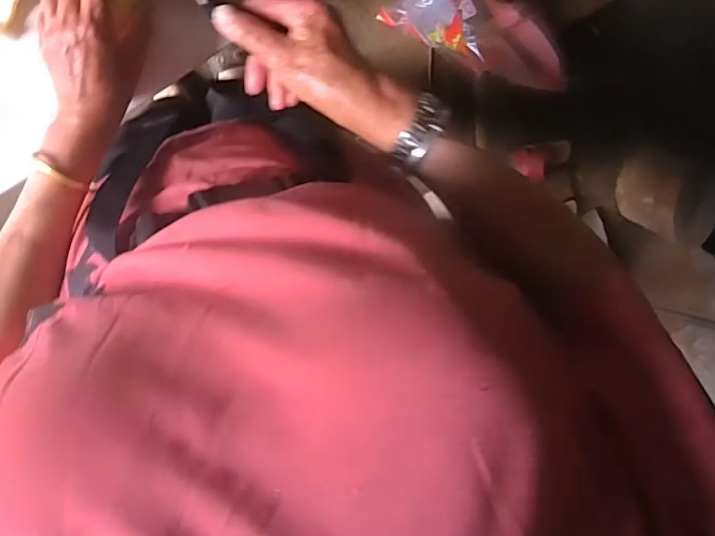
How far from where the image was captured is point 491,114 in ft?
4.677

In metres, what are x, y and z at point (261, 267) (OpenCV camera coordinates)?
(-0.039, 0.000, 0.232)

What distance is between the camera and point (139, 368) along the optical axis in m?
0.195

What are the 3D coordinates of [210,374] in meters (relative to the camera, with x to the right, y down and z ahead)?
(-0.049, 0.037, 0.191)

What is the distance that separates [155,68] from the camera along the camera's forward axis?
18.60 inches

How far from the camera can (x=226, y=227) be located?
26.0cm

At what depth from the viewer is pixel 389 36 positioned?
124.1cm

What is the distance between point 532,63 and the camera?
40.52 inches

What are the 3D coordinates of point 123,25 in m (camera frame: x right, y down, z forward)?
(-0.174, -0.186, 0.384)

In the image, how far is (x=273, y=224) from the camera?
0.255 metres

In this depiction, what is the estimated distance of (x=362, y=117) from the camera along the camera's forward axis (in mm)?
371

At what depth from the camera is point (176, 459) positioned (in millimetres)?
169
